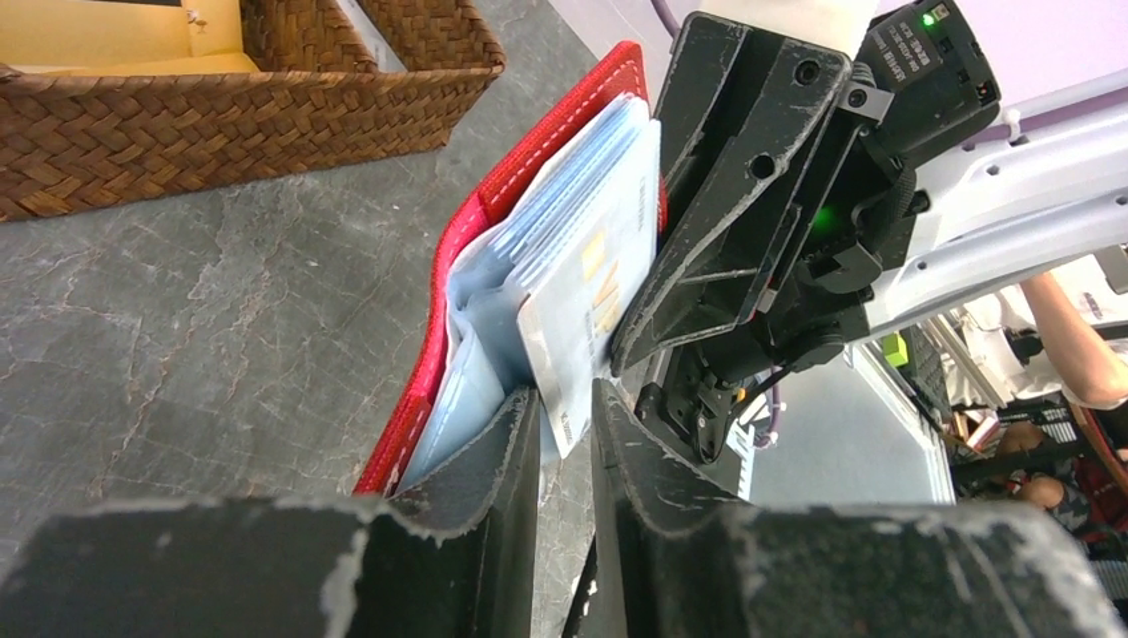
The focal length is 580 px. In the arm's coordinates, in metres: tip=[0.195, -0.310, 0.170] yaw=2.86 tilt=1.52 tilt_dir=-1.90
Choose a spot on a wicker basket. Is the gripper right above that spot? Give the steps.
Wicker basket: pixel (111, 140)
Spot straight below the gripper: (565, 392)
Gap right in the picture ≈ -0.130 m
Gap up in the picture ≈ 0.106 m
Picture right, in the arm's axes = (cos(yaw), sin(yaw)) = (cos(2.86), sin(2.86)) = (-0.961, 0.278)
Picture up, in the arm's axes = (-sin(yaw), cos(yaw)) = (-0.278, -0.961)
Move = gap right × picture right + gap up × picture up = -0.130 × (-0.961, 0.278) + 0.106 × (-0.278, -0.961) = (0.095, -0.138) m
Target = tip + move = (0.195, -0.310) + (0.095, -0.138) = (0.290, -0.448) m
Length of the move = √(0.095² + (-0.138)²) = 0.168 m
Lined up (within 0.02 m)? 0.168 ≥ 0.02, so no
